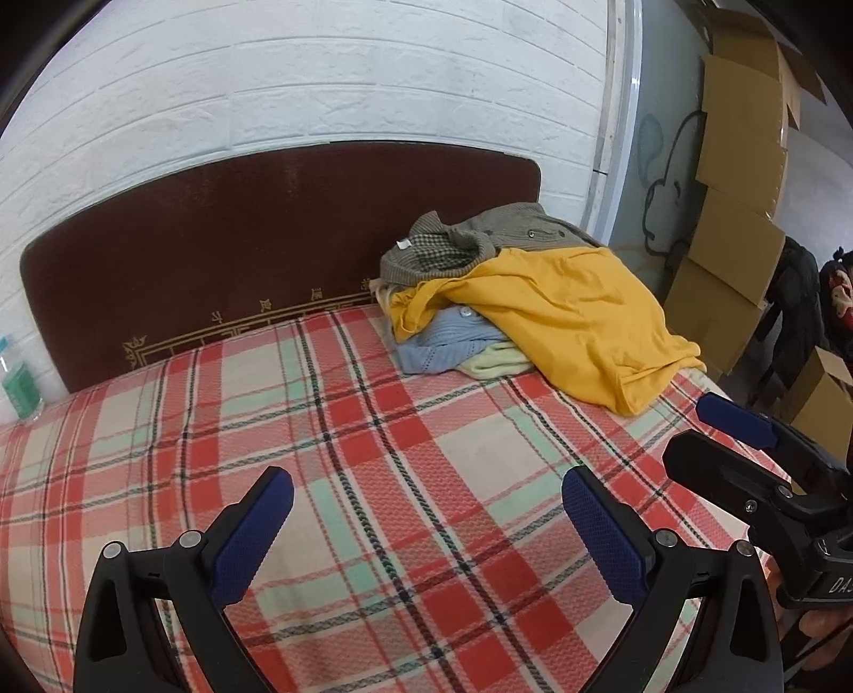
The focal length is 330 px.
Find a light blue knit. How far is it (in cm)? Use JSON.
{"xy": [457, 333], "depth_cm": 34.5}
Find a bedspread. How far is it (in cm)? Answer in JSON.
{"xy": [427, 559], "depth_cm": 19.9}
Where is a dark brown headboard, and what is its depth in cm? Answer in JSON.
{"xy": [206, 254], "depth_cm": 33.3}
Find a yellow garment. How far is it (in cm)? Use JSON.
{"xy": [587, 323], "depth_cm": 34.0}
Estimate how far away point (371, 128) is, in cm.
37.9
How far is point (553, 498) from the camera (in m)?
0.23
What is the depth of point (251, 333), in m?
0.38
